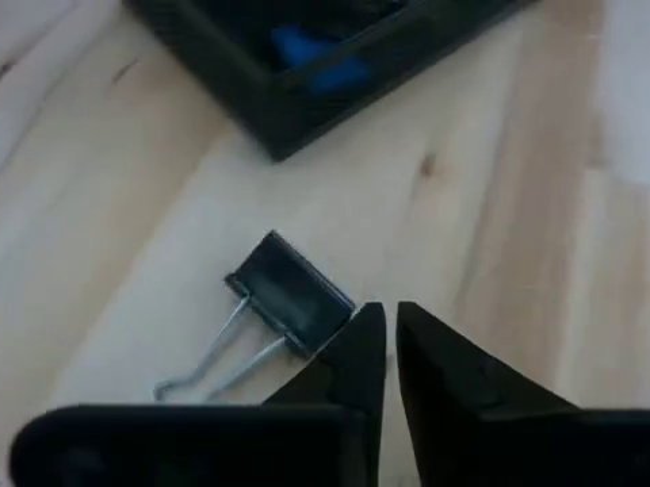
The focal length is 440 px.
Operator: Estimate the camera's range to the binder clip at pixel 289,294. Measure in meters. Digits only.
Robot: 0.130
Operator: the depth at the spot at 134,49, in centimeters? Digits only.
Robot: 17.7
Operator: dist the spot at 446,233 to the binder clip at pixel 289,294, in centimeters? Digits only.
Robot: 6.0
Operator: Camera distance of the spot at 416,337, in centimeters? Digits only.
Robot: 8.3
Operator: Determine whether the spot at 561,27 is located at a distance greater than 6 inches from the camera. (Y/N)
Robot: Y.
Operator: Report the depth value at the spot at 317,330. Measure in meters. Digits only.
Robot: 0.127
